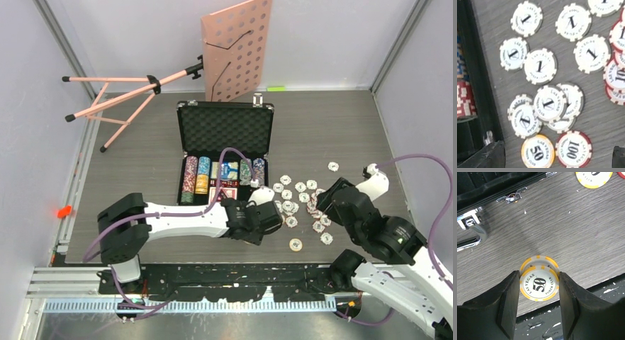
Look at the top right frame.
nearer item, pixel column 519, row 135 vs the scattered chips seen at column 622, row 77 = scattered chips seen at column 622, row 77
sensor-to-pixel column 617, row 160 distance (inches) = 4.9
distance from camera to pixel column 494, row 111 (inches) = 14.8
pixel column 596, row 65 observed depth (inches) = 13.1
pixel column 576, row 114 z-depth (inches) = 13.1
pixel column 596, row 65–the scattered chips seen at column 622, row 77 distance (inches) = 1.3
